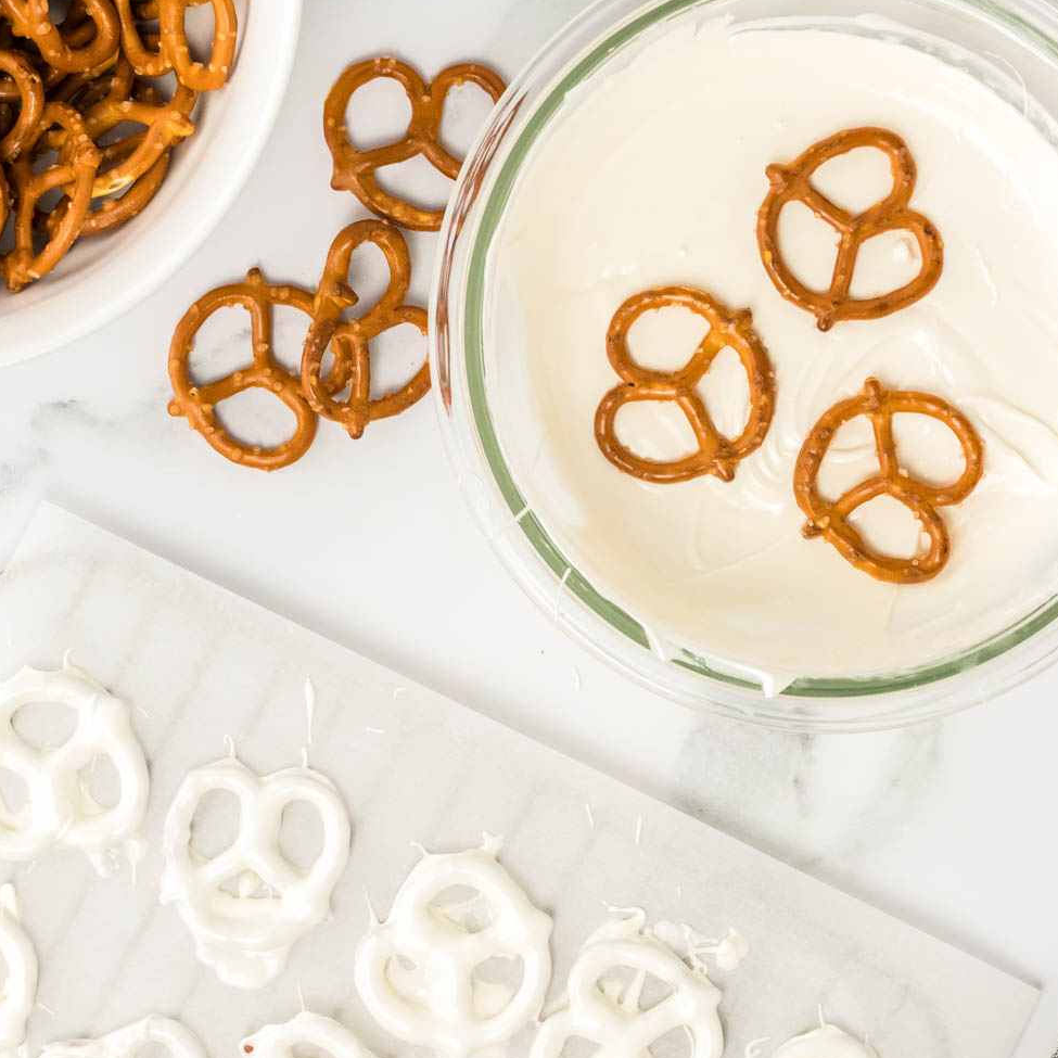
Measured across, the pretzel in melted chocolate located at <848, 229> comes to 1.6 inches.
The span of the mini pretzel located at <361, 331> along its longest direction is 2.1 inches.
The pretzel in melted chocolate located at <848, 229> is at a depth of 19.5 inches.
